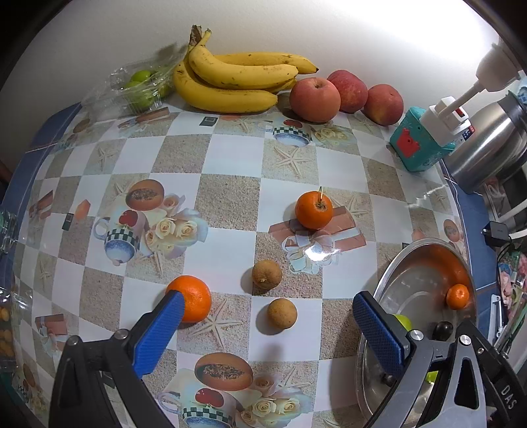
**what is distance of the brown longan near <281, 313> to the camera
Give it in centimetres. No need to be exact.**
The camera is separated from the brown longan near <281, 313> by 15 cm.

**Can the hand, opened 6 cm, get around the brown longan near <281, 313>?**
yes

